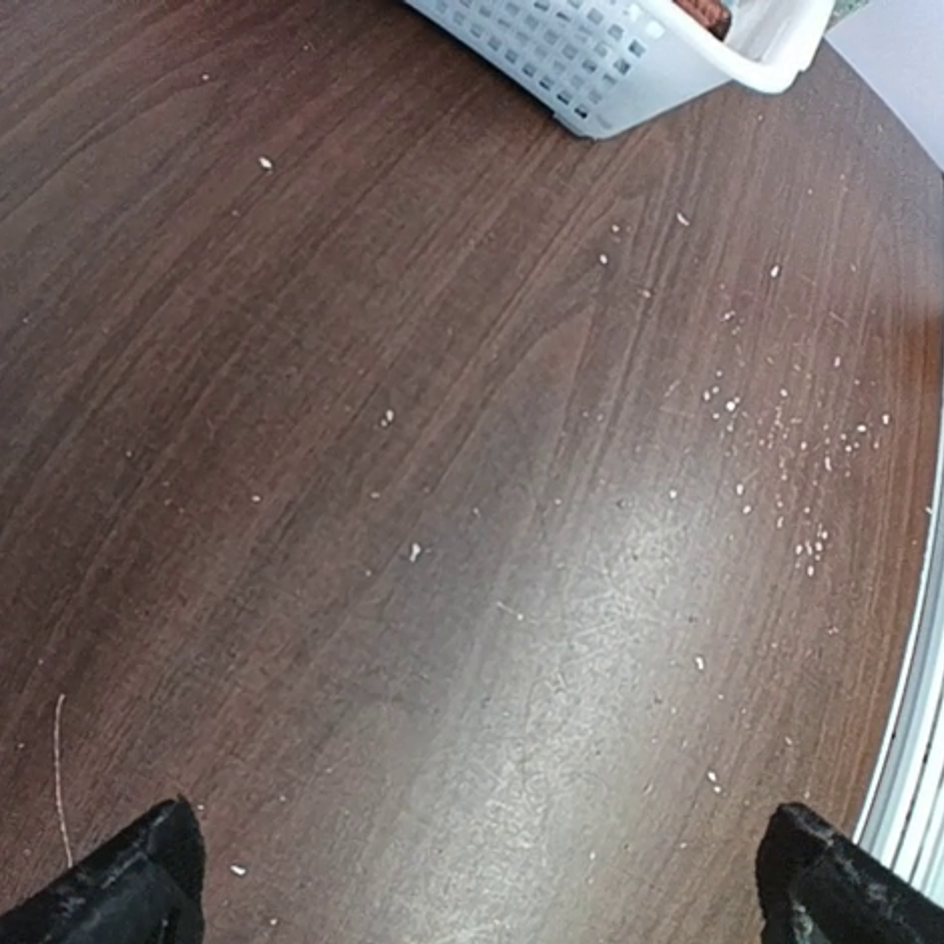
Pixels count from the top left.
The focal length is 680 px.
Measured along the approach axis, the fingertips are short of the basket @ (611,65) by 0.228 meters.
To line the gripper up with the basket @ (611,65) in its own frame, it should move 0.053 meters right and 0.154 meters up.
